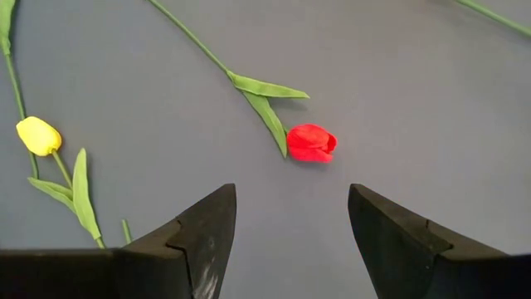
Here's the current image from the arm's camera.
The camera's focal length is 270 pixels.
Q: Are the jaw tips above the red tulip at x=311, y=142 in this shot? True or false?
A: False
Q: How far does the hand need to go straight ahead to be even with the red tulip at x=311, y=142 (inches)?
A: 5.3 in
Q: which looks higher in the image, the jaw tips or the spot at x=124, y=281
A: The jaw tips
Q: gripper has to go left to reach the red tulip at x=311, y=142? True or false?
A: False
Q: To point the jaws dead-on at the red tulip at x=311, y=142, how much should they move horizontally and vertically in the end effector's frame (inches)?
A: 1.1 in to the right, then 0.9 in down
